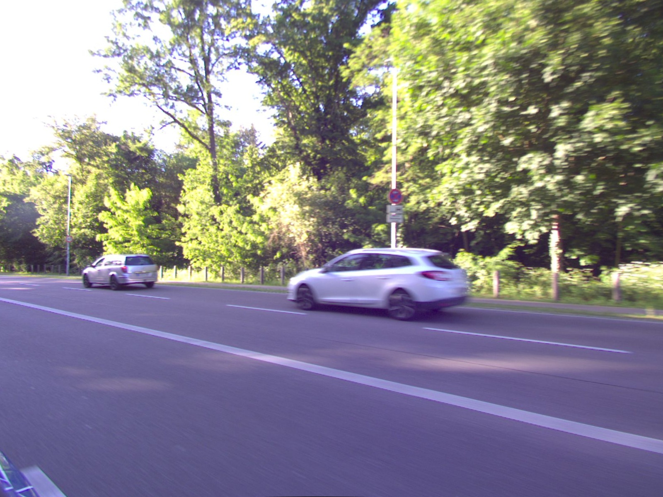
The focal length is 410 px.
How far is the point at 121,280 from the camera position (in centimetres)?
1606

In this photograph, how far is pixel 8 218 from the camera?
41.9 meters

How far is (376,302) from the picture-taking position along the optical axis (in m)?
8.84

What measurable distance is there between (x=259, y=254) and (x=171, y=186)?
64.6 feet

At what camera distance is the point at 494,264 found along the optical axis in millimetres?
7786

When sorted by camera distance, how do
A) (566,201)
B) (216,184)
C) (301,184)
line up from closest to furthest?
(566,201) → (301,184) → (216,184)

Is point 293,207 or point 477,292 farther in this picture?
point 293,207

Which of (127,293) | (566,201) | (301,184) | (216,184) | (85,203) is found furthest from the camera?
(85,203)

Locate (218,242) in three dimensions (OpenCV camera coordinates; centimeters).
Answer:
(-710, -35, 2570)

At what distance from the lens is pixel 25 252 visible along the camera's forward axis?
41.6 meters

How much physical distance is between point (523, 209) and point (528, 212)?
10.1 ft

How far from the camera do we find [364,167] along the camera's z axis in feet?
82.6

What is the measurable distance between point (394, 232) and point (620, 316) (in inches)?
455

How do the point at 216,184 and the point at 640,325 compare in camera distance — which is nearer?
the point at 640,325

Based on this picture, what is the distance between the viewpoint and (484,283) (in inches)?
298

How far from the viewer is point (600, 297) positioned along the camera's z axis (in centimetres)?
1274

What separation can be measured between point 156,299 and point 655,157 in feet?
47.5

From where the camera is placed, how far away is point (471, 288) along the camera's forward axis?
7.63 m

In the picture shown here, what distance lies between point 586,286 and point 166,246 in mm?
28880

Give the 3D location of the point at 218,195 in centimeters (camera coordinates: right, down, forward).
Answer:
(-801, -366, 2912)

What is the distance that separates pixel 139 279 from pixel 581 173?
14847 mm

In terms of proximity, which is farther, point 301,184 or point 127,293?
point 301,184

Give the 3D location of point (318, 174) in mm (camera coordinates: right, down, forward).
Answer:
(-809, -4506, 25891)
